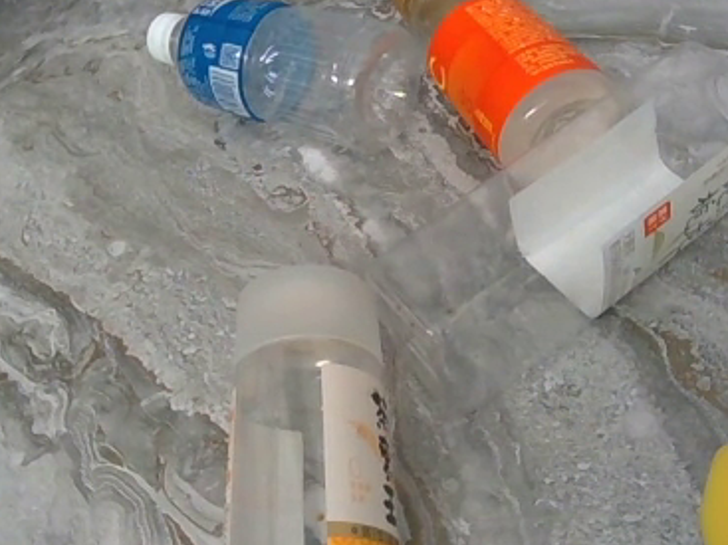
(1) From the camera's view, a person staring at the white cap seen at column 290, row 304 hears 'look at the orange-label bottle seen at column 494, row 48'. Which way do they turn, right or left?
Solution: right
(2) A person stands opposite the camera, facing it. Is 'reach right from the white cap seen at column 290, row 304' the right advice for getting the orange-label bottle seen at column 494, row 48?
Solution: no
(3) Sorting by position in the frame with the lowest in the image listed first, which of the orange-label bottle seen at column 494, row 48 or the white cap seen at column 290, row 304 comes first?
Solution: the white cap
